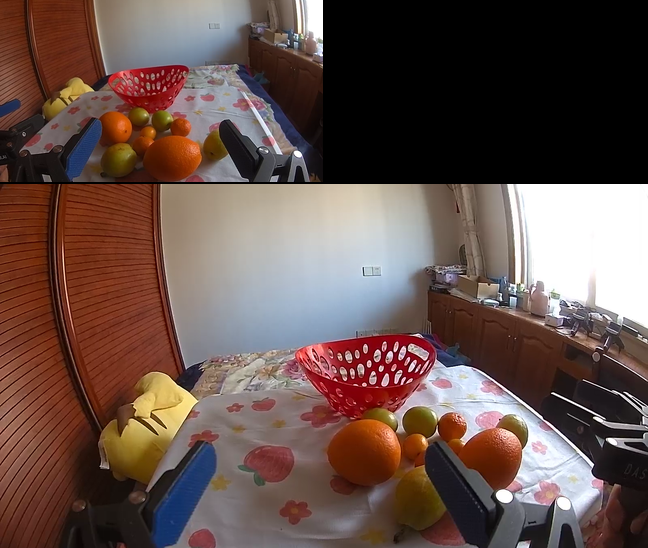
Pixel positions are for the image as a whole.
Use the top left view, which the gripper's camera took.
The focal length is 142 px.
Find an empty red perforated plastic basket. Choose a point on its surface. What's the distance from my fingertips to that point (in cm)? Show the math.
Where the fingertips would meet: at (161, 117), depth ≈ 12.9 cm
Empty red perforated plastic basket: at (149, 87), depth ≈ 53.3 cm
Forward = object depth - fingertip depth = 53.3 - 12.9 = 40.4 cm
Right of the fingertips ≈ -4.2 cm
Down from the fingertips ≈ -0.3 cm
Total distance = √(forward² + right² + down²) = √(40.4² + (-4.2)² + (-0.3)²) = 40.6 cm
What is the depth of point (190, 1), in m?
1.894
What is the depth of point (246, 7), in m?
1.748
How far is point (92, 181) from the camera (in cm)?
19.4
